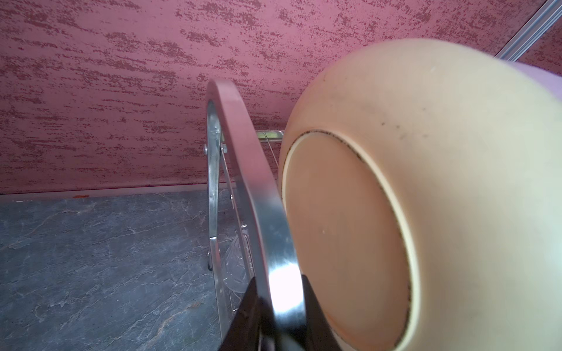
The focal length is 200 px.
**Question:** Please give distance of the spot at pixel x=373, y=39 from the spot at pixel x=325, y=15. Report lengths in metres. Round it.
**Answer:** About 0.12m.

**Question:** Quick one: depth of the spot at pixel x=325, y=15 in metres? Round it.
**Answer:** About 0.33m.

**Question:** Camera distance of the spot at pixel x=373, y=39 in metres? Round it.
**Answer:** About 0.39m.

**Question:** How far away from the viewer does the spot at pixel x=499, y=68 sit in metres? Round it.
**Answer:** About 0.07m.

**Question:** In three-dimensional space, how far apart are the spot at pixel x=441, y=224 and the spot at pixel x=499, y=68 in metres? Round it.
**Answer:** About 0.05m.

